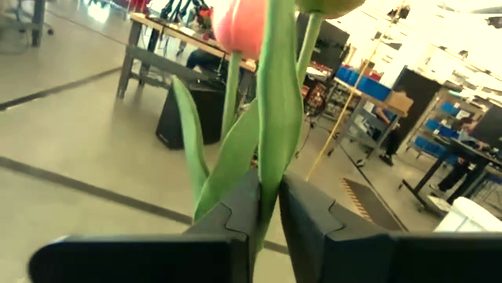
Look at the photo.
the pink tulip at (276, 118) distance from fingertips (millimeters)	31
